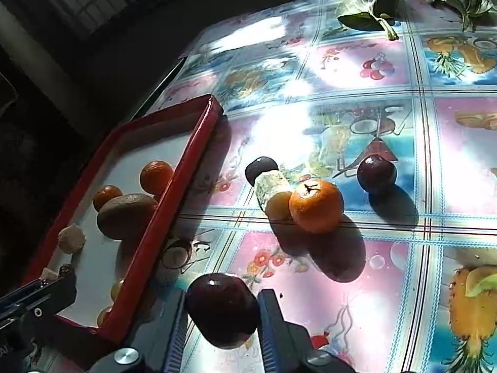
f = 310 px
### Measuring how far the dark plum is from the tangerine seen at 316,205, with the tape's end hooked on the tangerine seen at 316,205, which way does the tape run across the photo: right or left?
Left.

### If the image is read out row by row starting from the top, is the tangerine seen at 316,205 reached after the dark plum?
No.

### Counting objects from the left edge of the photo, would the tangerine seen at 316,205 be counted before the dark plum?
No.

